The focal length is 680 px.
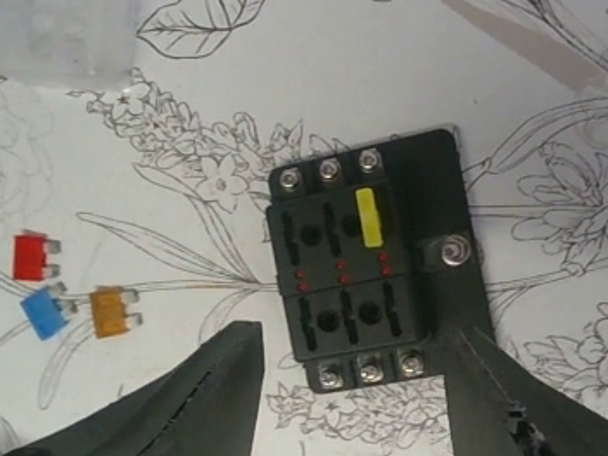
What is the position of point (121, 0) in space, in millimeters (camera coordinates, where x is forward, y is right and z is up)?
(281, -72, 90)

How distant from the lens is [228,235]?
0.266 meters

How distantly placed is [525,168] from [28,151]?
20.2 centimetres

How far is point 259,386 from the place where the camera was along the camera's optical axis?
14.7 cm

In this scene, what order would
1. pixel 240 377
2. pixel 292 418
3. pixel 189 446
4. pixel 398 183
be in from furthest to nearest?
pixel 292 418
pixel 398 183
pixel 240 377
pixel 189 446

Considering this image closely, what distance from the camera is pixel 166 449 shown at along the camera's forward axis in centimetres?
7.9

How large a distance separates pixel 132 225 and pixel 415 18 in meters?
0.136

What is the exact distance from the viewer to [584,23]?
0.227 meters

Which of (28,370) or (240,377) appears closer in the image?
(240,377)

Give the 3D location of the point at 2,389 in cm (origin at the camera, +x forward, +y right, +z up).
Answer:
(29.8, -12.8, -6.9)

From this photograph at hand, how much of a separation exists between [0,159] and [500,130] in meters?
0.207

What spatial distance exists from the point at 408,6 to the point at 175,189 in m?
0.113

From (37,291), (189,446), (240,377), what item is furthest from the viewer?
(37,291)

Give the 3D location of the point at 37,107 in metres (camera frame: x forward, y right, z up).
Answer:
(0.293, -0.110, 0.049)

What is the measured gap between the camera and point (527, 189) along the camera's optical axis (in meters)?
0.232

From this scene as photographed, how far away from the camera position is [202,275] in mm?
270

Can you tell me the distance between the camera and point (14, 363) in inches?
11.66

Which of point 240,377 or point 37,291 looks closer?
point 240,377

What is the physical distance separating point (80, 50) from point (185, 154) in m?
0.064

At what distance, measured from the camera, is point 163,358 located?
275 millimetres

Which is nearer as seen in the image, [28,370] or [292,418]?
[292,418]

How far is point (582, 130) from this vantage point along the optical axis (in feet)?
0.744
